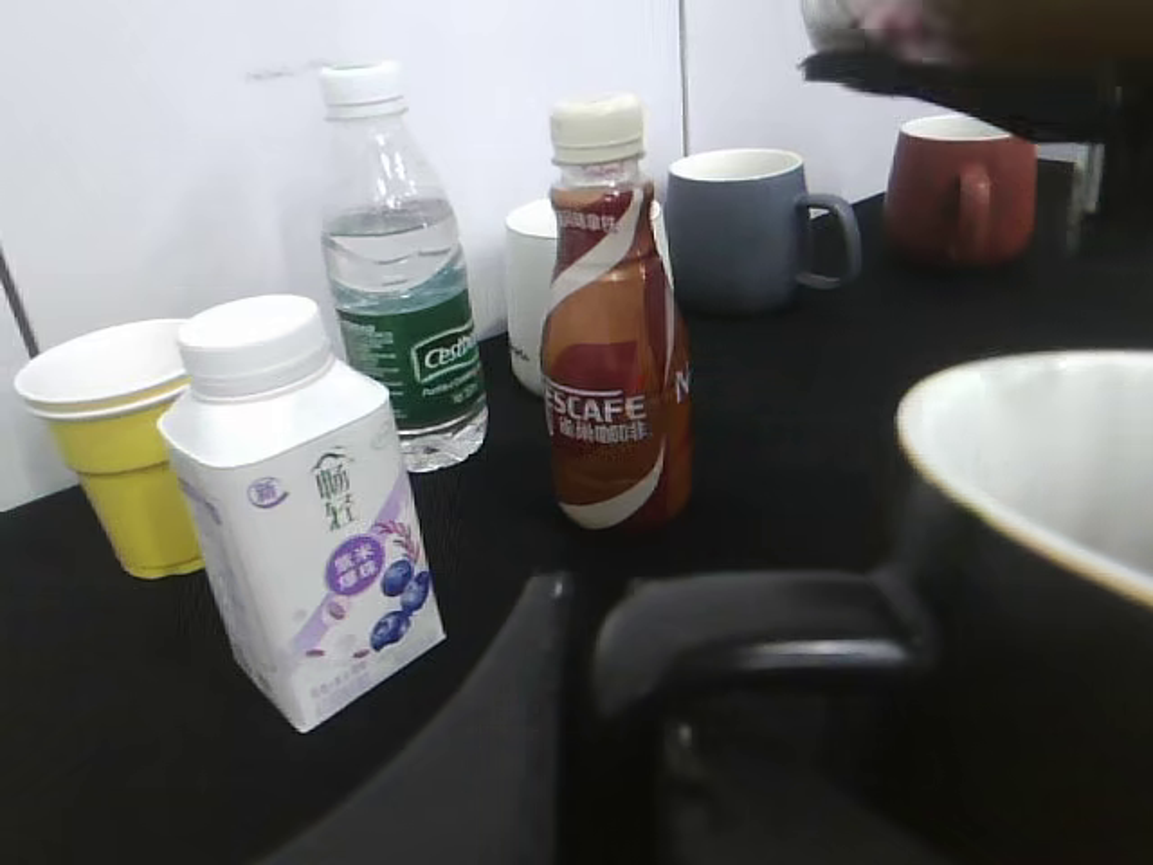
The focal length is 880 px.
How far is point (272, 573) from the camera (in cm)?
24.3
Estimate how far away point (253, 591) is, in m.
0.25
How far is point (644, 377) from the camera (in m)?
0.32
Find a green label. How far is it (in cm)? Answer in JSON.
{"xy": [418, 361], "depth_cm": 37.4}
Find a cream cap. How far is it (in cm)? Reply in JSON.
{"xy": [599, 130], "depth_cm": 28.8}
